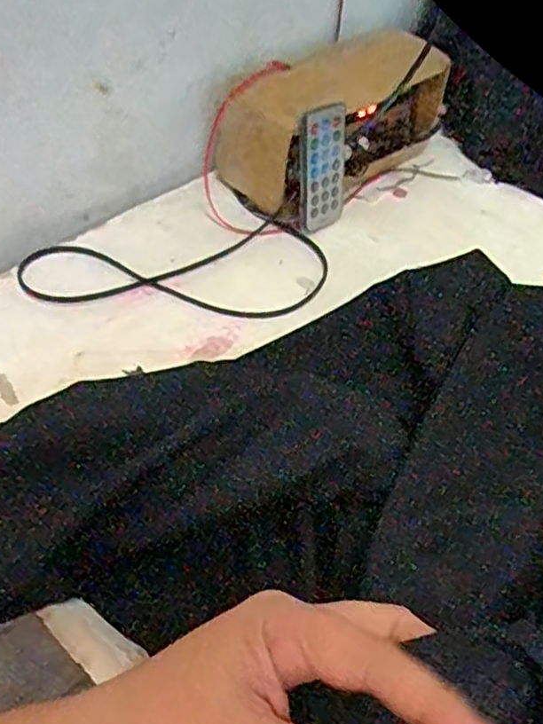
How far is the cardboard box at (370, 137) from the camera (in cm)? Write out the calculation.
Endpoints: (221, 181), (448, 56)
Actual size: about 20.6 cm
Size in the image = sqrt((448 - 221)^2 + (181 - 56)^2) = 259 px
Focal length: about 660 px
Depth = focal length * actual size / size in the image = 660 * 20.6 / 259 = 52.5 cm
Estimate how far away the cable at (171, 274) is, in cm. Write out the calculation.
Endpoints: (22, 260), (326, 281)
Actual size: about 21.3 cm
Size in the image = sqrt((326 - 22)^2 + (281 - 260)^2) = 305 px
Depth = focal length * actual size / size in the image = 660 * 21.3 / 305 = 46.1 cm
